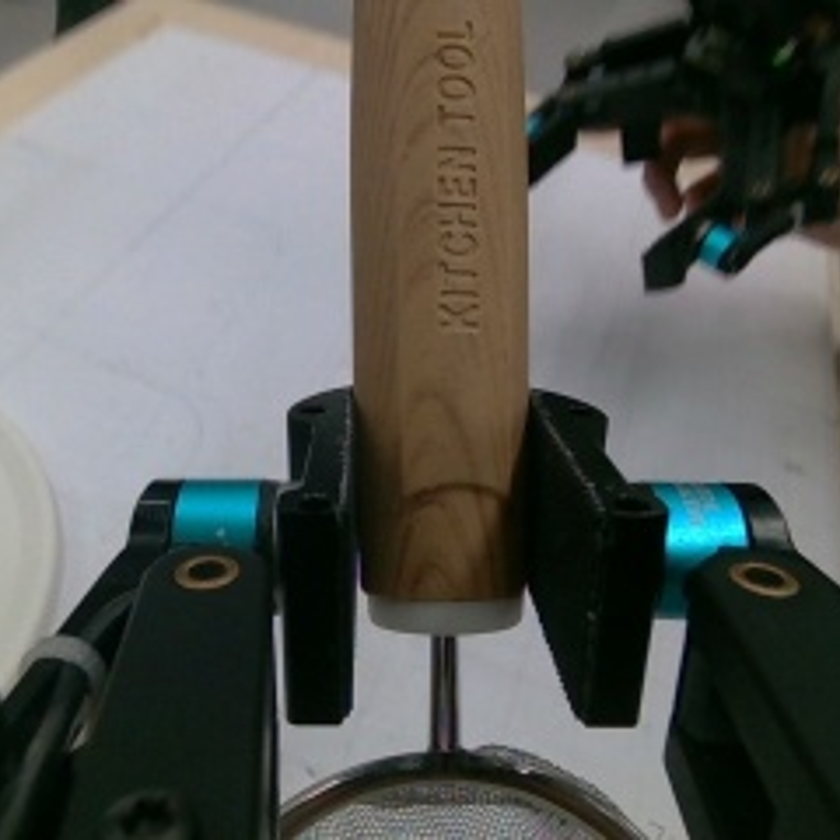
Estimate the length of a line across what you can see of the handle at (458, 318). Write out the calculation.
Real span ≈ 2.3 cm
Edges: (355, 318), (526, 318)
Span in the image = 526 - 355 = 171 px
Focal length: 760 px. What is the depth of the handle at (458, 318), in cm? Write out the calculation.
Distance from the camera = focal length · real span / span in the image = 760 · 2.3 / 171 = 10.2 cm
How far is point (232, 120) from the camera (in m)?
0.516
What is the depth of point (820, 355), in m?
0.429
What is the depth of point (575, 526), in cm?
8.1
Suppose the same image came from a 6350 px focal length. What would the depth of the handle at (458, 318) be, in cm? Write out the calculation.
Distance from the camera = focal length · real span / span in the image = 6350 · 2.3 / 171 = 85.4 cm
